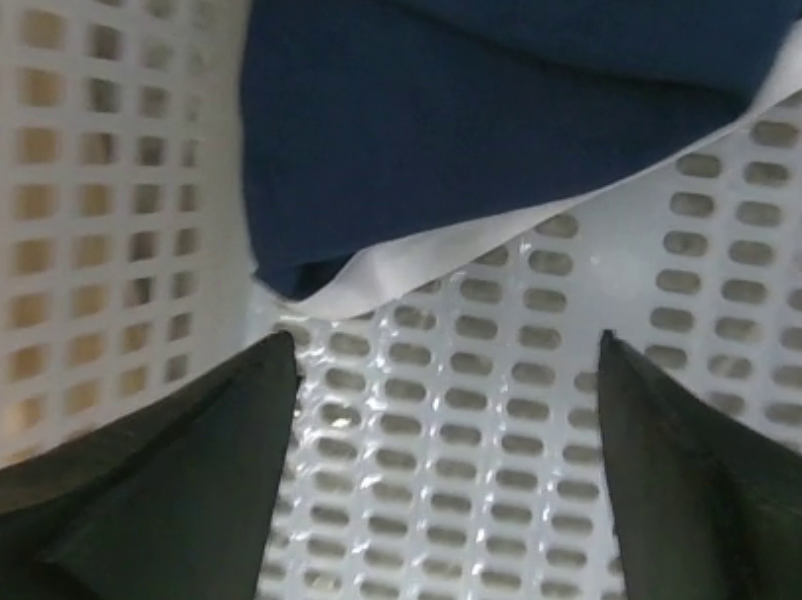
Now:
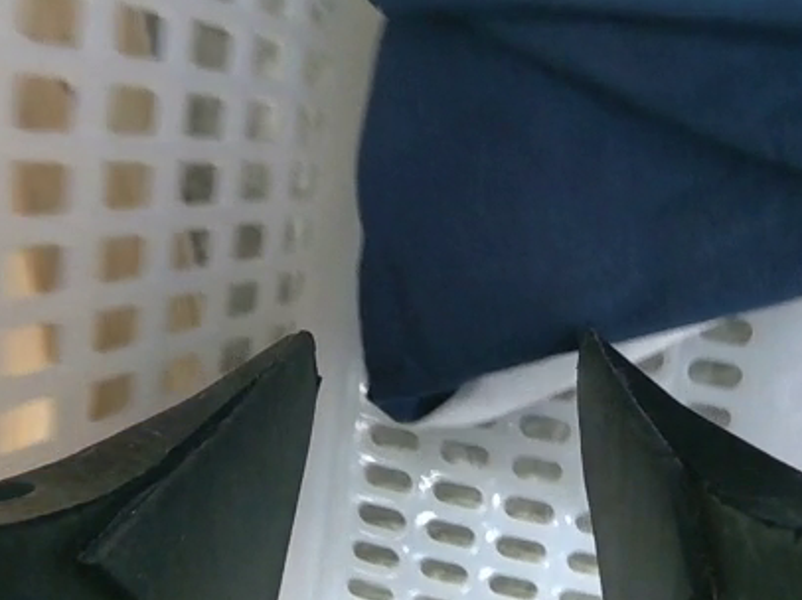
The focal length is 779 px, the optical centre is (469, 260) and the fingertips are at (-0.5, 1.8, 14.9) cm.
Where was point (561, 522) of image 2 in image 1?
[433, 401]
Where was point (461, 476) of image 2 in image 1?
[348, 362]
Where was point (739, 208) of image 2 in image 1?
[548, 107]
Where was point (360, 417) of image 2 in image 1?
[250, 296]
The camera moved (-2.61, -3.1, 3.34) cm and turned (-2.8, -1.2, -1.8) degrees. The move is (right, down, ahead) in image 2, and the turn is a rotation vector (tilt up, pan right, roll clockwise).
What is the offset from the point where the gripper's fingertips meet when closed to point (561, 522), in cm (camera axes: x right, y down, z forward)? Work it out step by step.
Match in image 1: (433, 401)
Lens distortion: small
Without the rotation = (433, 401) rotated by (2.8, 1.2, 1.8) degrees = (446, 361)
Shift in y = 361 − 522 = -161 px
Pixels from centre = 361 − 260 = 101 px
Depth = (focal length × move down − pixels from centre × move ahead) / shift = (779 × (-3.1) − 101 × 3.34) / (-161) = (-2414.9 − 337.34) / (-161) = -2752.24 / (-161) = 17.1 cm
Right of the camera = (x − centre x) × depth / focal length = (561 − 469) × 17.1 / 779 = 2.0 cm
Down from the camera = (y − centre y) × depth / focal length = (522 − 260) × 17.1 / 779 = 5.8 cm
From the fingertips = (right, down, depth) − fingertips = (2.0, 5.8, 17.1) − (-0.5, 1.8, 14.9) = (2.5, 4.0, 2.2) cm
Between the fingers? no
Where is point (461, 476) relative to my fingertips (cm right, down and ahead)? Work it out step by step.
Match in image 1: (348, 362)
Lens distortion: small
Without the rotation = (348, 362) rotated by (2.8, 1.2, 1.8) degrees = (363, 320)
Shift in y = 320 − 476 = -156 px
Pixels from centre = 320 − 260 = 60 px
Depth = (focal length × move down − pixels from centre × move ahead) / shift = (779 × (-3.1) − 60 × 3.34) / (-156) = (-2414.9 − 200.4) / (-156) = -2615.3 / (-156) = 16.8 cm
Right of the camera = (x − centre x) × depth / focal length = (461 − 469) × 16.8 / 779 = -0.2 cm
Down from the camera = (y − centre y) × depth / focal length = (476 − 260) × 16.8 / 779 = 4.7 cm
From the fingertips = (right, down, depth) − fingertips = (-0.2, 4.7, 16.8) − (-0.5, 1.8, 14.9) = (0.3, 2.9, 1.9) cm
Between the fingers? no
